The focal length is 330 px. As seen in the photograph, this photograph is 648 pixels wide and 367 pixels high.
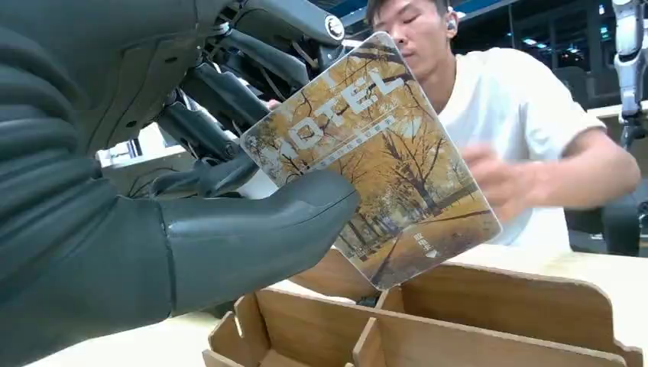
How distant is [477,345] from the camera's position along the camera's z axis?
0.457ft

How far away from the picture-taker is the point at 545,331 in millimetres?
142

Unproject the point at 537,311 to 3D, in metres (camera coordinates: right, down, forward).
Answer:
(0.093, 0.054, 0.143)

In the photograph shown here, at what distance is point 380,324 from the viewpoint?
16.6cm

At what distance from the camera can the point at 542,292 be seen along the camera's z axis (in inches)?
5.49

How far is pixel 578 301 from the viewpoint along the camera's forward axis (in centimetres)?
13.2

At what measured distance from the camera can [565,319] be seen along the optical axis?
0.448 ft

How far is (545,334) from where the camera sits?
0.468 feet

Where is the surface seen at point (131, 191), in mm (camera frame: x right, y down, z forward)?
(-547, 16, 939)

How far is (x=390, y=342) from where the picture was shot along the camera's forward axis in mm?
165

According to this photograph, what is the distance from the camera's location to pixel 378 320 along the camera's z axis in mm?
166
